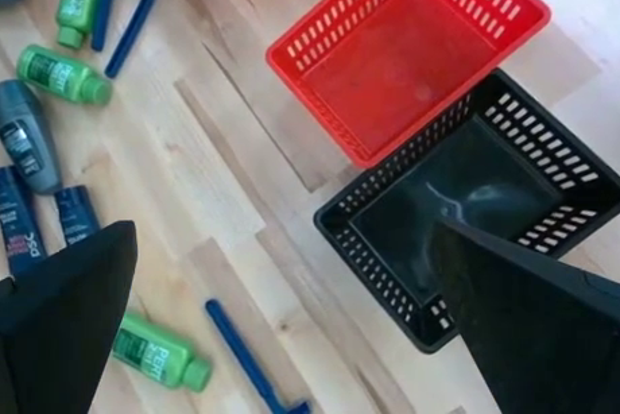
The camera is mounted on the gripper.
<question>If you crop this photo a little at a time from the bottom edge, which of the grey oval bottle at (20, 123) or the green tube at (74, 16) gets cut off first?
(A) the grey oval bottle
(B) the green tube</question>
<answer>A</answer>
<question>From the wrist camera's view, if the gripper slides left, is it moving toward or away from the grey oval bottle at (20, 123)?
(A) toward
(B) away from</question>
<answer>A</answer>
